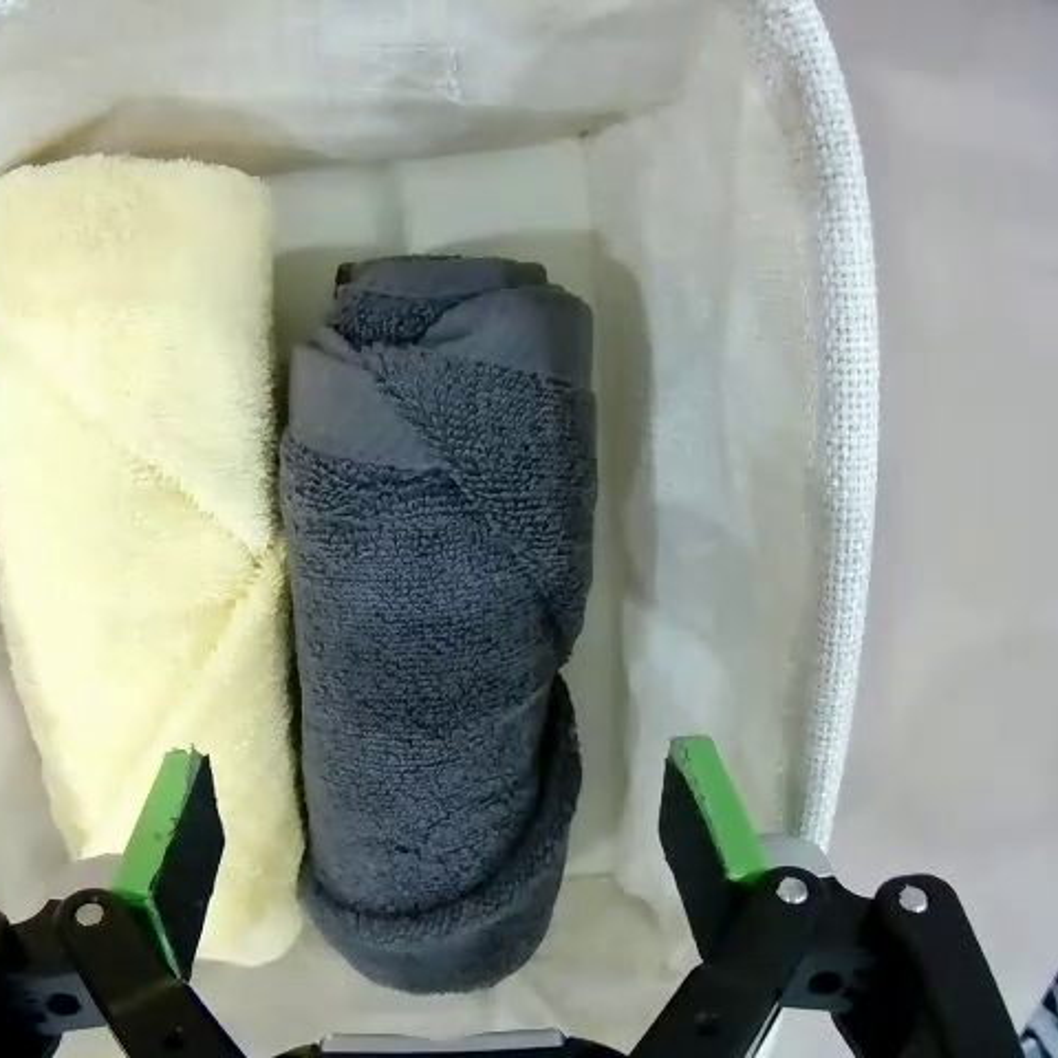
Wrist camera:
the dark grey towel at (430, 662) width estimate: 6.6 cm.
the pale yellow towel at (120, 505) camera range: 16.9 cm.
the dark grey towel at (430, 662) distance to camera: 17.1 cm.
